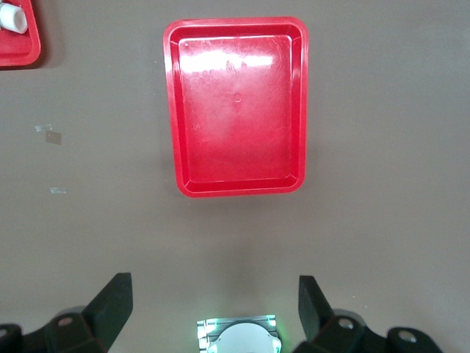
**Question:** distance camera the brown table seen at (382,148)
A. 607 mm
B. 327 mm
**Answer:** A

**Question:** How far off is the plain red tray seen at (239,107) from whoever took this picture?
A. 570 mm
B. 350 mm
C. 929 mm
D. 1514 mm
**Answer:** A

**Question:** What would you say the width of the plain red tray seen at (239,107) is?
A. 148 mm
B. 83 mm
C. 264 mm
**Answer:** C

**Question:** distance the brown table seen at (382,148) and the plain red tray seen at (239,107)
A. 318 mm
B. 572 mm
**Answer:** A

